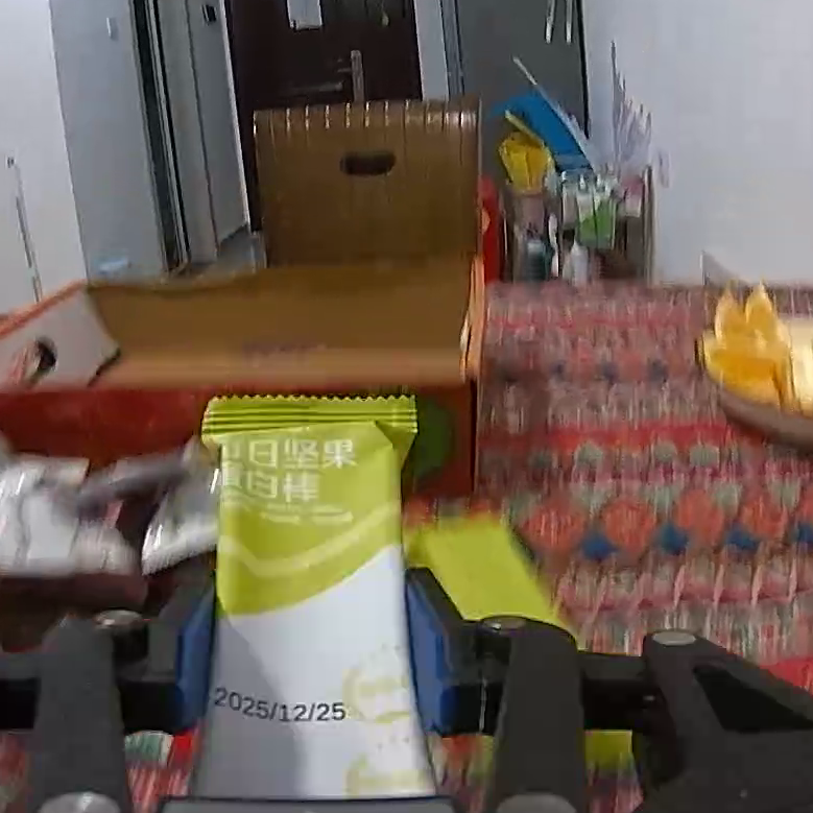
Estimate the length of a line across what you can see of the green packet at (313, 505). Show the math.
True size ~ 3.3 cm
Edges: (219, 505), (400, 505)
Apparent size = 400 - 219 = 181 px
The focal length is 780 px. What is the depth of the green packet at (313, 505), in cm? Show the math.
Distance = focal length * true size / apparent size = 780 * 3.3 / 181 = 14.2 cm
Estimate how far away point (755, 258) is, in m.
1.164
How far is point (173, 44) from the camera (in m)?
3.835
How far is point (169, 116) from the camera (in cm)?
384.0
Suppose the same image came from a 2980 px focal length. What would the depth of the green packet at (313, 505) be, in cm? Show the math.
Distance = focal length * true size / apparent size = 2980 * 3.3 / 181 = 54.3 cm
